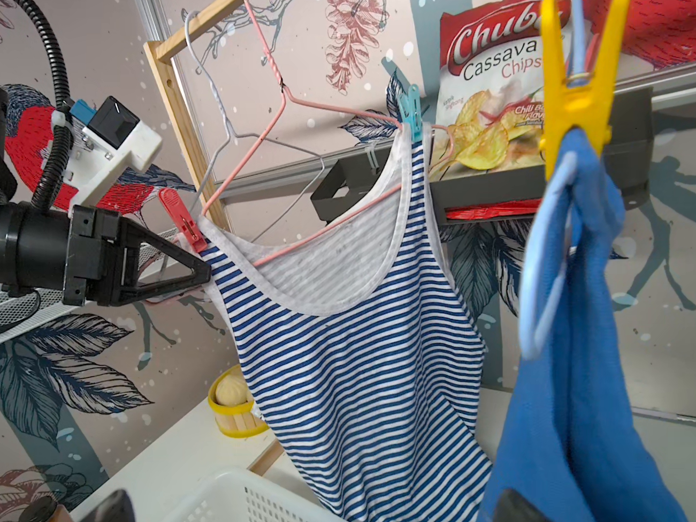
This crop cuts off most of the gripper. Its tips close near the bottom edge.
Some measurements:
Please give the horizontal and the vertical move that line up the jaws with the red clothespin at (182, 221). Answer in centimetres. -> left: 11.8 cm, up: 0.3 cm
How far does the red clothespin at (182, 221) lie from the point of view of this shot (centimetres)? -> roughly 32.6 cm
